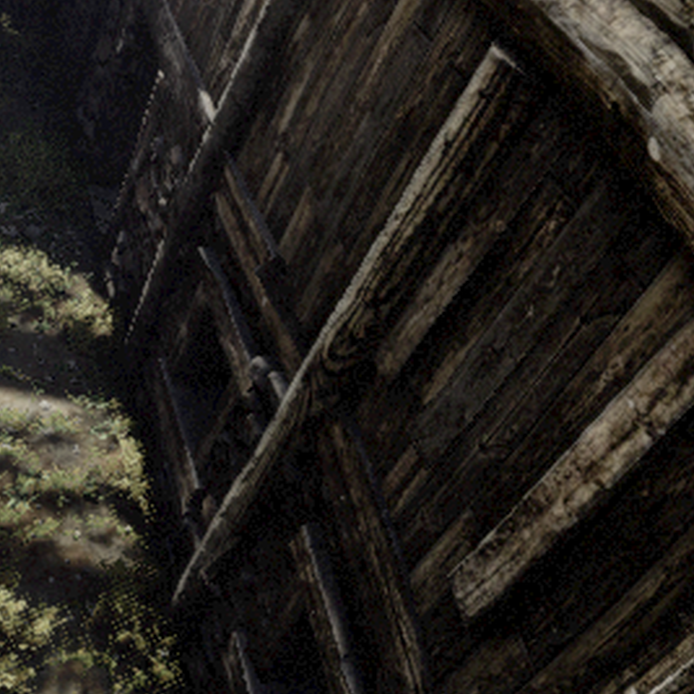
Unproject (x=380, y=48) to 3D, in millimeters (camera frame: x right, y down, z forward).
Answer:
(179, -1722, 4681)

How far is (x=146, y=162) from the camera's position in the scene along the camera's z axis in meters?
7.87

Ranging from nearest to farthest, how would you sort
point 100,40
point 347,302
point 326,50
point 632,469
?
1. point 632,469
2. point 347,302
3. point 326,50
4. point 100,40

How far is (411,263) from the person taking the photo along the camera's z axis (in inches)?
166

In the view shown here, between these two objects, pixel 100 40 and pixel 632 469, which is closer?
pixel 632 469

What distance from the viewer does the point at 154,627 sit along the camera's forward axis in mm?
6015

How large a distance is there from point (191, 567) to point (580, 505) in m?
3.55

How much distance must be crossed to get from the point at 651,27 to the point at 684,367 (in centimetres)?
130

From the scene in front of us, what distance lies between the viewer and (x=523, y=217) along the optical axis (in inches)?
146

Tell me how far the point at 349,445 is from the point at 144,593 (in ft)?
8.19

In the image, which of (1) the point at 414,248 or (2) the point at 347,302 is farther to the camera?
(2) the point at 347,302

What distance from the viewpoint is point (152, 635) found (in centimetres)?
607

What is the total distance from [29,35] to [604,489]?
10.9m

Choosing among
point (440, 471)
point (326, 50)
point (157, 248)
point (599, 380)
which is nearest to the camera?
point (599, 380)

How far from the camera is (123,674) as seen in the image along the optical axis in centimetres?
598

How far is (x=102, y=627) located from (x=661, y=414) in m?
4.60

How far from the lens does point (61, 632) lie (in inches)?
235

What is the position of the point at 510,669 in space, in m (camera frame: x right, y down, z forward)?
(0.65, 1.30, 3.58)

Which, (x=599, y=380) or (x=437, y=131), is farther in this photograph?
(x=437, y=131)

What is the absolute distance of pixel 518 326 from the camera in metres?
3.65

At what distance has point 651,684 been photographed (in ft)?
9.59

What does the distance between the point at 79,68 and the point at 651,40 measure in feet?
29.4

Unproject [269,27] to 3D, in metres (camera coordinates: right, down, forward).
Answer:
(-0.56, -2.24, 5.63)
